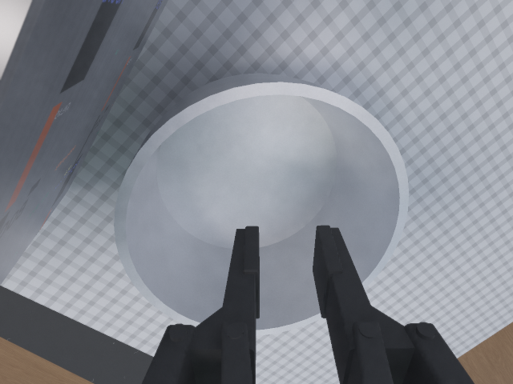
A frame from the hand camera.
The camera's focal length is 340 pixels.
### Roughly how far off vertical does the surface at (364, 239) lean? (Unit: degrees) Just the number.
4

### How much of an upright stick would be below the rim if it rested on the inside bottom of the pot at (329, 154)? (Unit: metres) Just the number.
0.064

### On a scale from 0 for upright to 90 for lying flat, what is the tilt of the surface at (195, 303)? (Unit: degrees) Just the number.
3

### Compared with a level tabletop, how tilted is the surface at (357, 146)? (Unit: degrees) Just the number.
83

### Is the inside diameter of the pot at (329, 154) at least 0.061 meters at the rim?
yep

